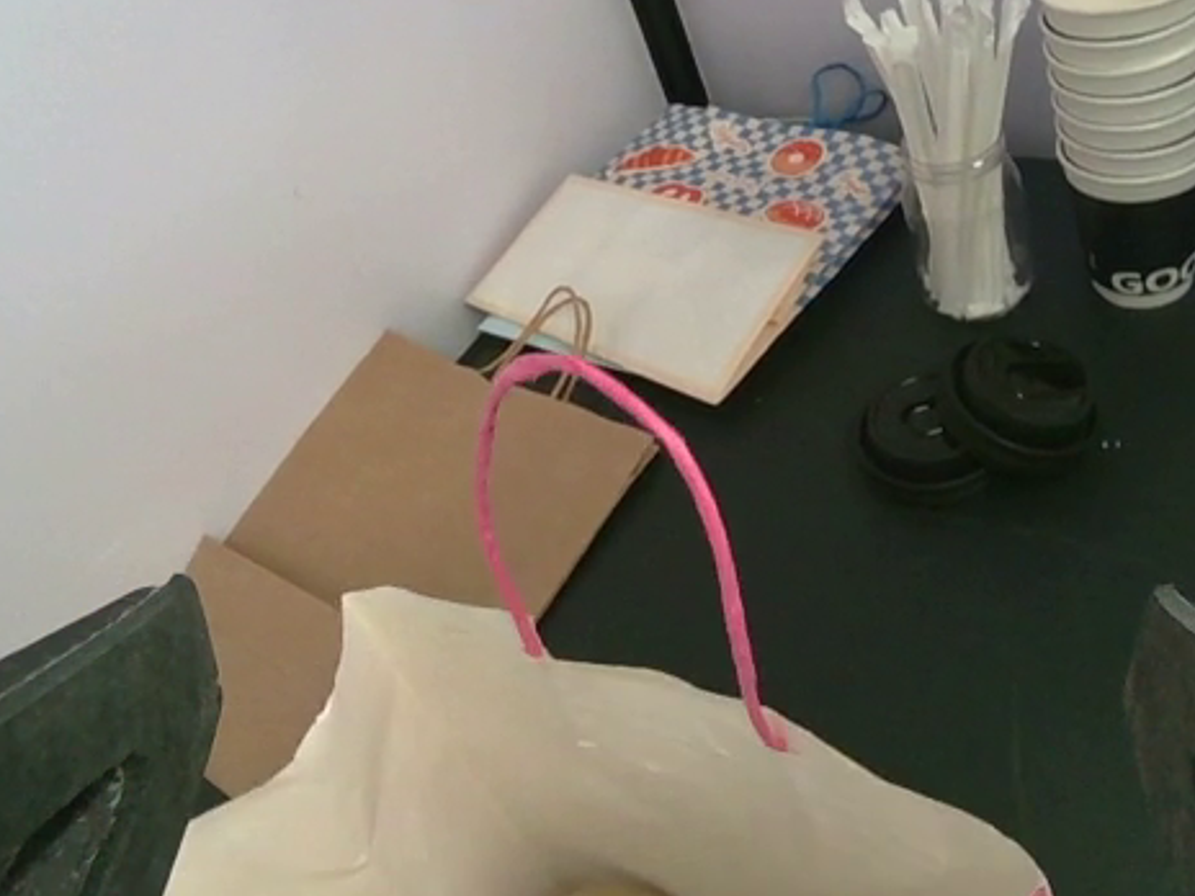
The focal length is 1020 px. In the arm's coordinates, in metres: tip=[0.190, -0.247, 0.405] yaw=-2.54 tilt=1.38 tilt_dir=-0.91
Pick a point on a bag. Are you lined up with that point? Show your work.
Bag: at (444, 742)
Going straight down, the gripper lands: below the picture
Offset right in the picture ≈ -0.115 m
Offset up in the picture ≈ 0.090 m
Picture right, in the arm's axes = (cos(yaw), sin(yaw)) = (cos(-2.54), sin(-2.54)) = (-0.824, -0.566)
Picture up, in the arm's axes = (-sin(yaw), cos(yaw)) = (0.566, -0.824)
Move = offset right × picture right + offset up × picture up = -0.115 × (-0.824, -0.566) + 0.090 × (0.566, -0.824) = (0.146, -0.009) m
New position = tip + move = (0.190, -0.247) + (0.146, -0.009) = (0.336, -0.256) m
Length of the move = √(0.146² + (-0.009)²) = 0.146 m
Lined up (within 0.02 m)? 0.146 ≥ 0.02, so no
